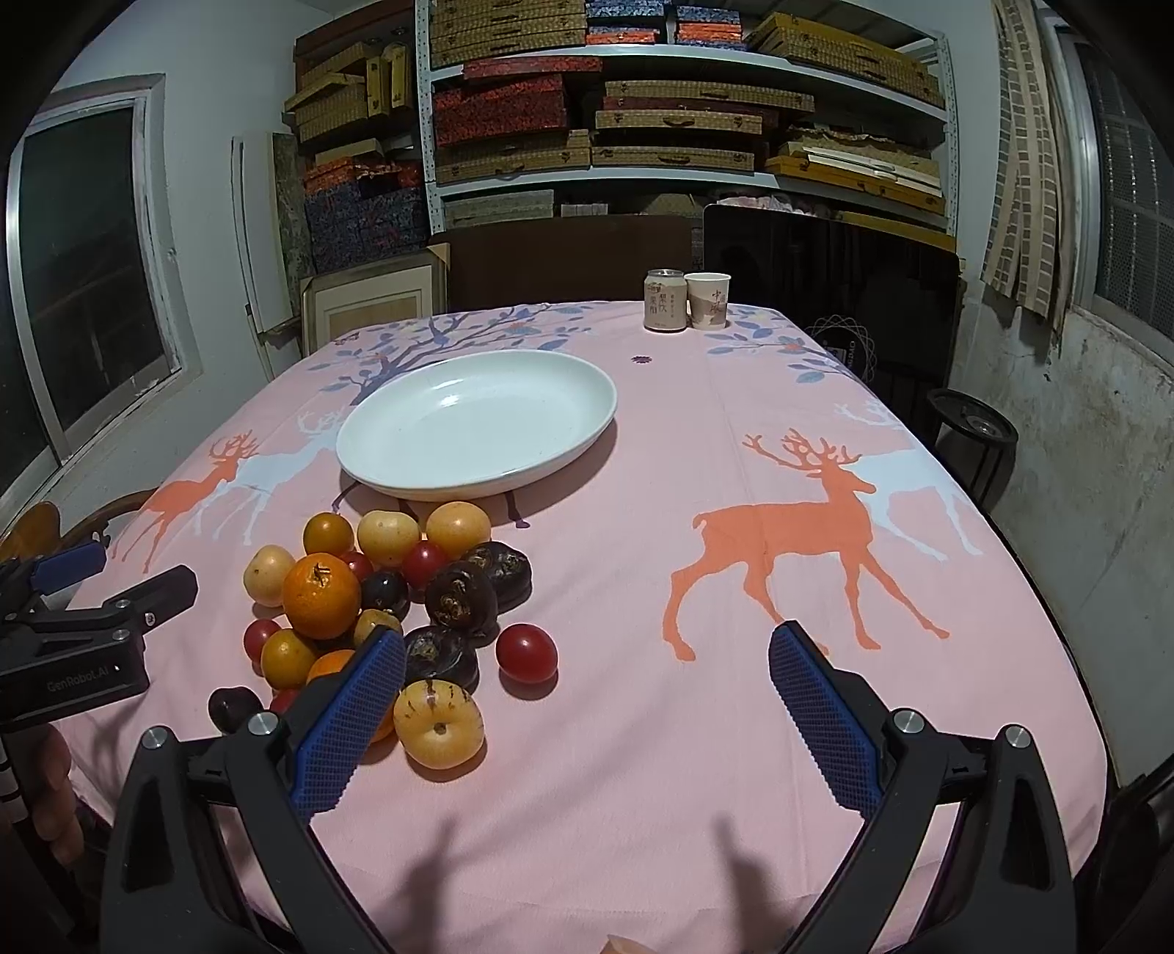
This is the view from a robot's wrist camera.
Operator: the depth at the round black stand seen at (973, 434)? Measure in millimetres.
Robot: 963 millimetres
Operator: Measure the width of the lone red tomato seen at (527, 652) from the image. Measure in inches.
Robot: 1.2 inches
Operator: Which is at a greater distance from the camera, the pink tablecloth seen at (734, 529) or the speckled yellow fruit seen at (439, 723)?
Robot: the pink tablecloth
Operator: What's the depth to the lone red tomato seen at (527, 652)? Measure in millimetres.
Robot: 202 millimetres
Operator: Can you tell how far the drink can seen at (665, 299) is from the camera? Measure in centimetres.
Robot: 61.1 centimetres
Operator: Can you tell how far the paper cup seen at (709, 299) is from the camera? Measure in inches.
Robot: 24.2 inches
